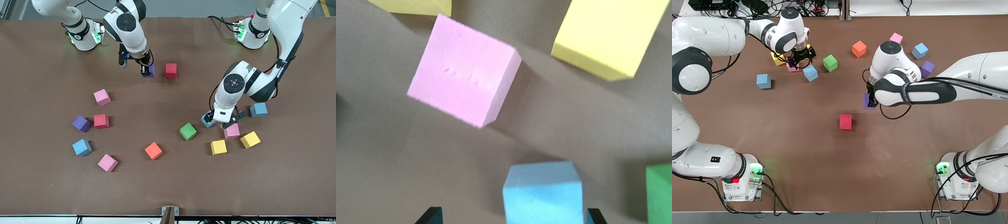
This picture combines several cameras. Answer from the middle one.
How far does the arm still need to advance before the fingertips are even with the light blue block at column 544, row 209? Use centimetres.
2.0 cm

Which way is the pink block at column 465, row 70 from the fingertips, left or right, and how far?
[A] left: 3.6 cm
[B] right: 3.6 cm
A

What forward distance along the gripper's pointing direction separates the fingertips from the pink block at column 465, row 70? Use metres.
0.020 m

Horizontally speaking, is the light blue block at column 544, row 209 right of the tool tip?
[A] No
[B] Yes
B

